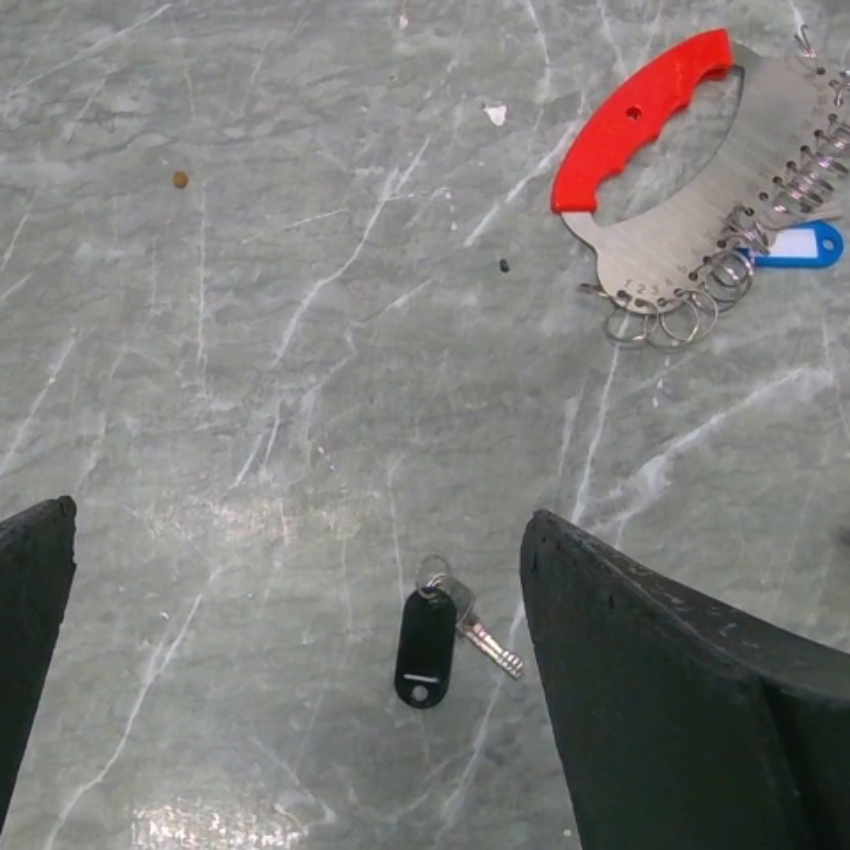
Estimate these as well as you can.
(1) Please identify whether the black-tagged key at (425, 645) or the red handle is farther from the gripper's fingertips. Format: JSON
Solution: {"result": "red handle"}
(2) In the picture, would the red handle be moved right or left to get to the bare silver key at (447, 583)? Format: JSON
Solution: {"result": "left"}
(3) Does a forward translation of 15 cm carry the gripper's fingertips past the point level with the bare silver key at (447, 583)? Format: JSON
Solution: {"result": true}
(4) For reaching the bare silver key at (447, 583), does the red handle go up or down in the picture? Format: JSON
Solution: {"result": "down"}
